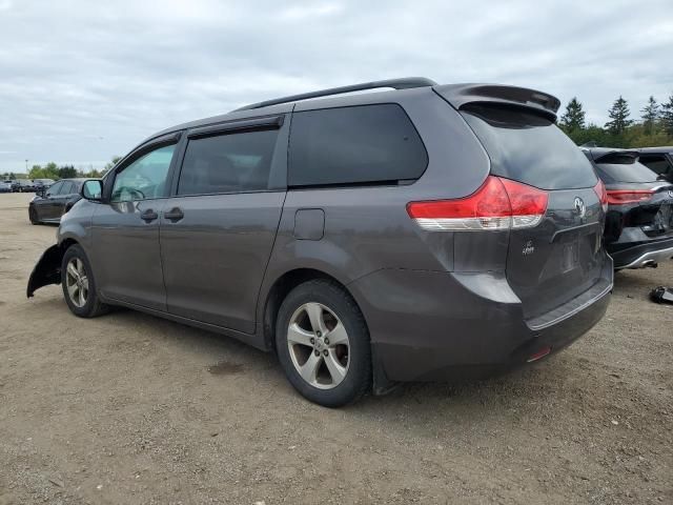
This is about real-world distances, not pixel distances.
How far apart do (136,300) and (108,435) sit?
1757 mm

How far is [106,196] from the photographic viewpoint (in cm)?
491

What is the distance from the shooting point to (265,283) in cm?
339

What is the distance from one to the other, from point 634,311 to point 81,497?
4.89 m

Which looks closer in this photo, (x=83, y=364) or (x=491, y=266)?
(x=491, y=266)

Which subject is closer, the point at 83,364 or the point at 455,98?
the point at 455,98

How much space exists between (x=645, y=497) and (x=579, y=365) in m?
1.51

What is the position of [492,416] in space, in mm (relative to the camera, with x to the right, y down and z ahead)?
(892, 935, 3076)

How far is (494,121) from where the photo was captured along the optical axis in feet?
9.47

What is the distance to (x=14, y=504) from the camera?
7.78 ft

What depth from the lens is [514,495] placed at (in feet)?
7.73

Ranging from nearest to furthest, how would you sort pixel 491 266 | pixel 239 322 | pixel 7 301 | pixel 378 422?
pixel 491 266 → pixel 378 422 → pixel 239 322 → pixel 7 301

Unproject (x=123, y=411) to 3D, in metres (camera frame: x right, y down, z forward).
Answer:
(-1.27, 0.95, 3.21)

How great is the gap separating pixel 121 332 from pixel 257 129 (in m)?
2.35

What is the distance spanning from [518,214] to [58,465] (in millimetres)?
2569

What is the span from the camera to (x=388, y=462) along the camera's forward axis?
8.63 ft

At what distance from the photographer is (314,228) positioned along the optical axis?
308 cm

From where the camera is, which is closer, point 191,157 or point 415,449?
point 415,449

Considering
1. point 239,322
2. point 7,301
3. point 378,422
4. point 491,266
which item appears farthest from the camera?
point 7,301

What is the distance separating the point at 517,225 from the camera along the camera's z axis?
8.50 ft

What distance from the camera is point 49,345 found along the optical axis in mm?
4457

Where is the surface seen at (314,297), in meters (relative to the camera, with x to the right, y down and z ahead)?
(-0.12, 0.26, 3.11)

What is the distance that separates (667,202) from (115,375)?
5730 mm
